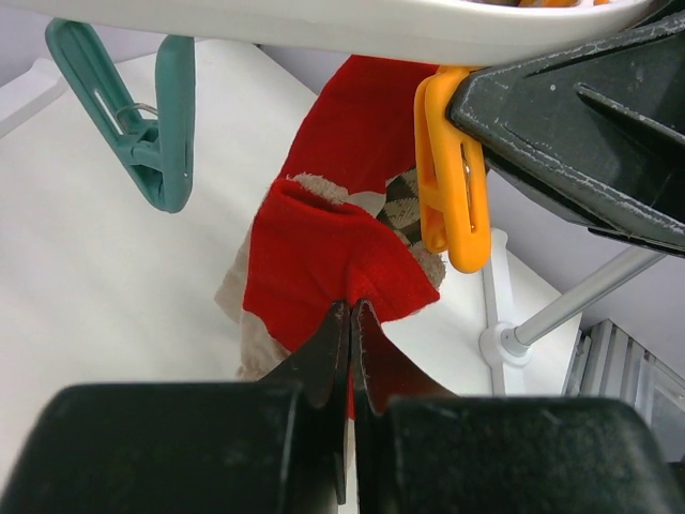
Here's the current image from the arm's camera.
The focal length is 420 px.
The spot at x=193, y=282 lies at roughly 41.0 cm from the camera.
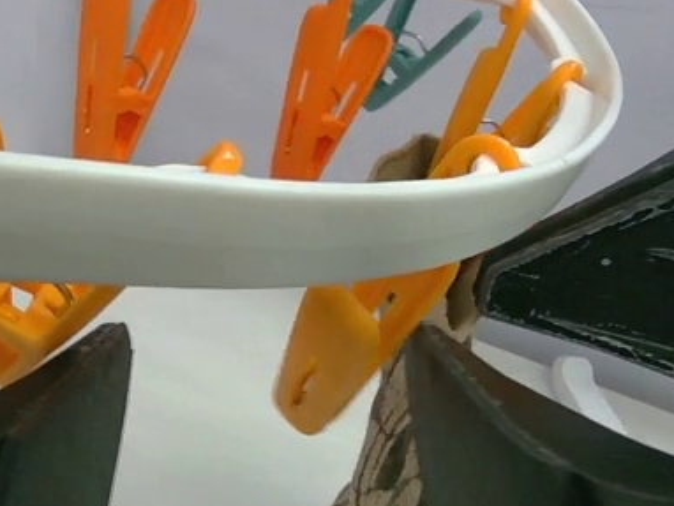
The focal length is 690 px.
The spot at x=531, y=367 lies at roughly 65.2 cm from the camera.
